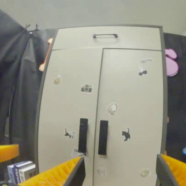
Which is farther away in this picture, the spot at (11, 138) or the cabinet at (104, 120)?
The spot at (11, 138)
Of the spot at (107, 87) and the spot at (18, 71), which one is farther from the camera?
The spot at (18, 71)
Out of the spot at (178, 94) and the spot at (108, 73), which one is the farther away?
The spot at (178, 94)
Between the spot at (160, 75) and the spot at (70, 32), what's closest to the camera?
The spot at (160, 75)
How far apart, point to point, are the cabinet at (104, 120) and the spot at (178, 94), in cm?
61.5 cm
